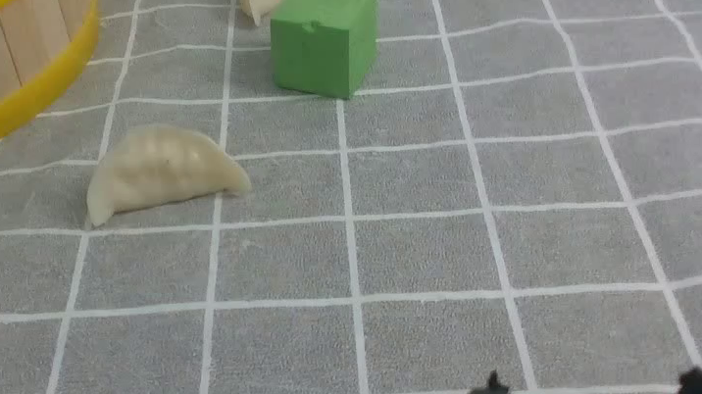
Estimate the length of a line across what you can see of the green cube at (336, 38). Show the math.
True size ≈ 4.4 cm
Edge pixels: (272, 36), (376, 40)
Apparent size = √((376 - 272)² + (40 - 36)²) = 104 px
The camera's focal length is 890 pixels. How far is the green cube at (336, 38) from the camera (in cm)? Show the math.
Distance from the camera = focal length × true size / apparent size = 890 × 4.4 / 104 = 37.7 cm
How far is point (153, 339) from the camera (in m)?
0.286
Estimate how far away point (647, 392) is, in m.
0.252
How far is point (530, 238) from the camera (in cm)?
30.1
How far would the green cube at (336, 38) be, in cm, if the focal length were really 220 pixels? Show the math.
Distance from the camera = focal length × true size / apparent size = 220 × 4.4 / 104 = 9.3 cm
